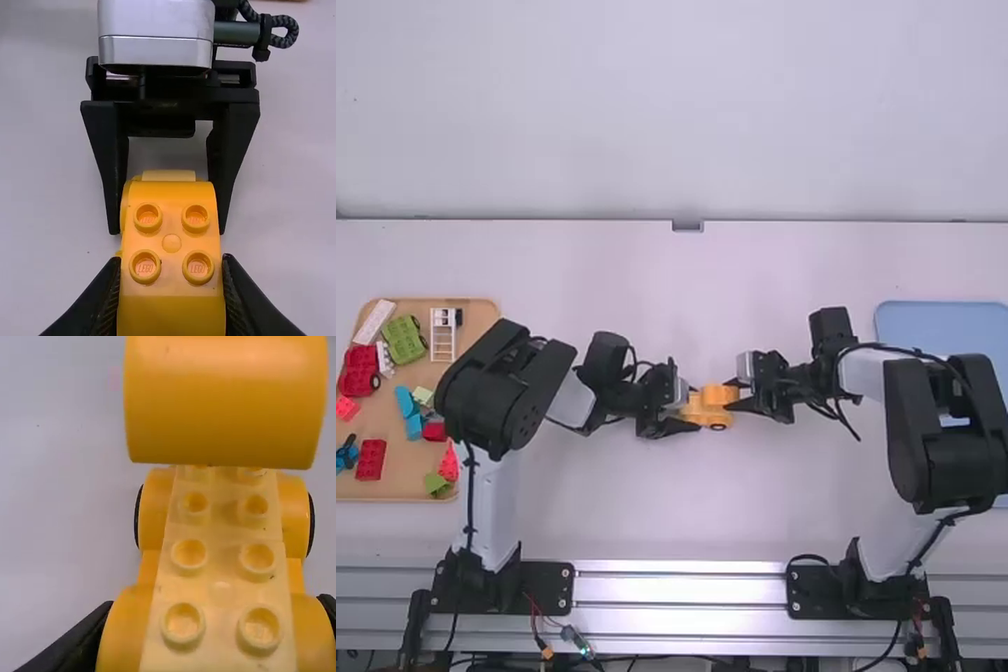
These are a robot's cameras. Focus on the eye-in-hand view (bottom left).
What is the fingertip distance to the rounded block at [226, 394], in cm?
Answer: The separation between the fingertips and the rounded block at [226, 394] measures 6.8 centimetres.
